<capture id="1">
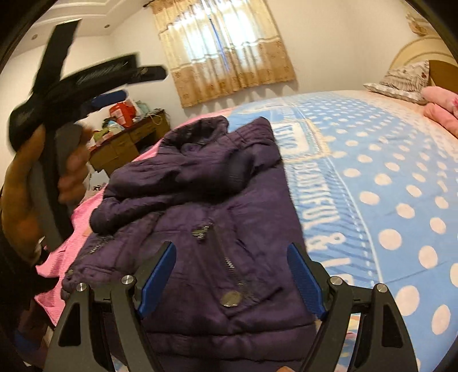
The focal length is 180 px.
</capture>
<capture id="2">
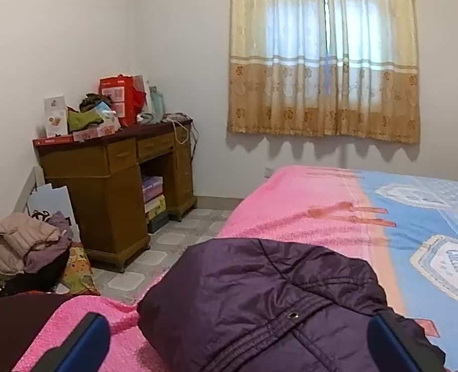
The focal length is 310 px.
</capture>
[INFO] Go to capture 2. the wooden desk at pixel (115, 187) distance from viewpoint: 1548 mm
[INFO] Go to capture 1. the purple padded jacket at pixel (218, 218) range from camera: 206 mm
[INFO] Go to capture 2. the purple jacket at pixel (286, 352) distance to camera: 210 mm
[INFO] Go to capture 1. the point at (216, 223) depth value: 199 mm
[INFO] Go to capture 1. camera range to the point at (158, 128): 2026 mm
